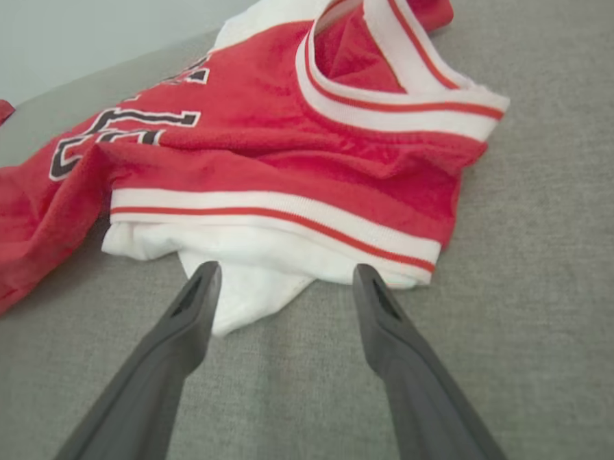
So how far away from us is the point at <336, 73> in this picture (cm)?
18.2 cm
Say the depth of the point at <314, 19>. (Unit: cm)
19.9 cm
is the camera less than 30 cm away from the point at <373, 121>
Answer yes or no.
Yes
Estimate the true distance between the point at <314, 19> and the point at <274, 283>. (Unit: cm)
16.1 cm
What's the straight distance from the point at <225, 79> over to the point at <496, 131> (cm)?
14.4 cm
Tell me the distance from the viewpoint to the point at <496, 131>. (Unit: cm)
15.1 cm
